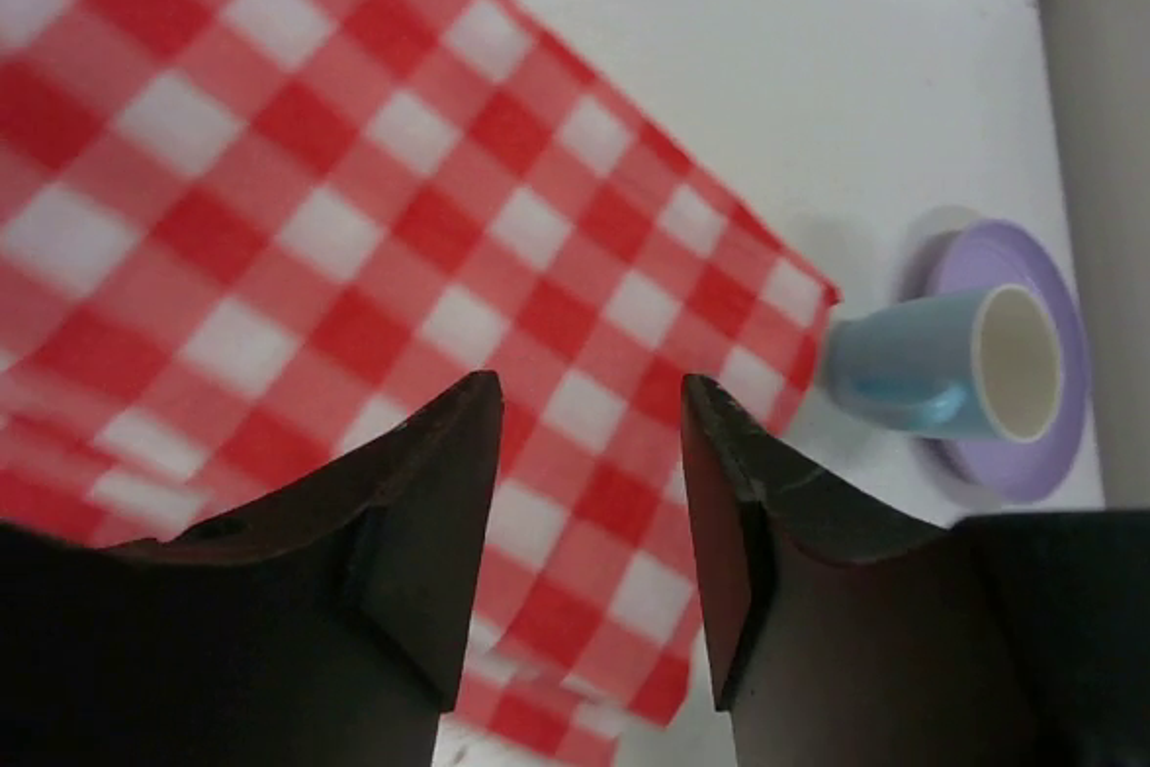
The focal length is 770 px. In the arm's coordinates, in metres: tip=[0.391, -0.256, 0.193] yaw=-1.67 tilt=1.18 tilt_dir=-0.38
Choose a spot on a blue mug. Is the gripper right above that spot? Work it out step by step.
Blue mug: at (963, 364)
Going straight down, the gripper lands at: (364, 428)
Error right in the image: about 0.265 m
Error up in the image: about 0.033 m
Image right, in the arm's axes = (cos(yaw), sin(yaw)) = (cos(-1.67), sin(-1.67)) = (-0.099, -0.995)
Image up, in the arm's axes = (-sin(yaw), cos(yaw)) = (0.995, -0.099)
Move = error right * image right + error up * image up = 0.265 * (-0.099, -0.995) + 0.033 * (0.995, -0.099) = (0.007, -0.267) m
Target = tip + move = (0.391, -0.256) + (0.007, -0.267) = (0.398, -0.523) m
Distance to move = sqrt(0.007^2 + (-0.267)^2) = 0.267 m
Lined up (within 0.02 m)? 0.267 >= 0.02, so no
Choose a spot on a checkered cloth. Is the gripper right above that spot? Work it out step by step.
Checkered cloth: at (315, 184)
Going straight down, the gripper lands at: (364, 428)
Error right in the image: about -0.024 m
Error up in the image: about 0.093 m
Image right, in the arm's axes = (cos(yaw), sin(yaw)) = (cos(-1.67), sin(-1.67)) = (-0.099, -0.995)
Image up, in the arm's axes = (-sin(yaw), cos(yaw)) = (0.995, -0.099)
Move = error right * image right + error up * image up = -0.024 * (-0.099, -0.995) + 0.093 * (0.995, -0.099) = (0.095, 0.015) m
Target = tip + move = (0.391, -0.256) + (0.095, 0.015) = (0.486, -0.241) m
Distance to move = sqrt(0.095^2 + 0.015^2) = 0.096 m
Lined up (within 0.02 m)? 0.096 >= 0.02, so no
